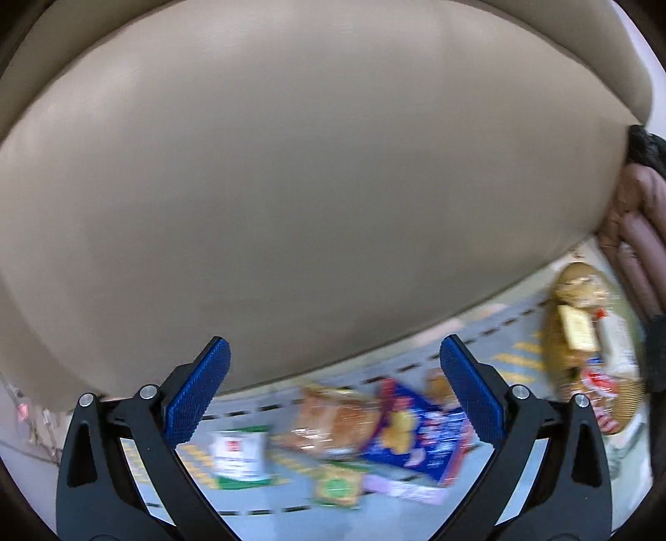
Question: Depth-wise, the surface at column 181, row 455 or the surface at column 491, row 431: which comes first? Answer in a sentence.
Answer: The surface at column 181, row 455 and the surface at column 491, row 431 differ in depth, and the closer of them is the surface at column 491, row 431.

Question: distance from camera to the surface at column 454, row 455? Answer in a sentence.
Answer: The z-distance from the camera to the surface at column 454, row 455 is 20.5 centimeters.

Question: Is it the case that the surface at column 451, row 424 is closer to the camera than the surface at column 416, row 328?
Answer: Yes.

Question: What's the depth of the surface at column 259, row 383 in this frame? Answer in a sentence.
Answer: The distance from the camera to the surface at column 259, row 383 is 29.0 centimeters.

